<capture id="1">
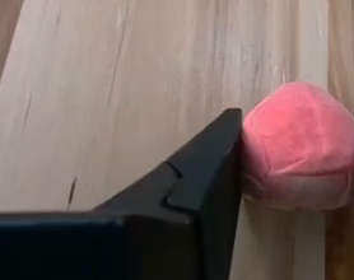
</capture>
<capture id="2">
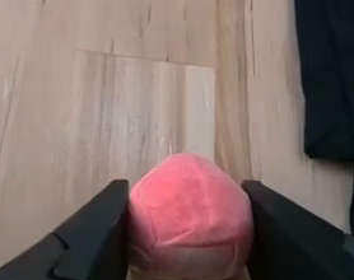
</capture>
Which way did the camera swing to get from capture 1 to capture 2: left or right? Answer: Right.
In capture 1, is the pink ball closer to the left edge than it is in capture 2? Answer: No.
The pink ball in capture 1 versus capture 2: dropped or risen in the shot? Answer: Risen.
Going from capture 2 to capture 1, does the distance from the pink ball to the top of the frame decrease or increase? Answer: Decrease.
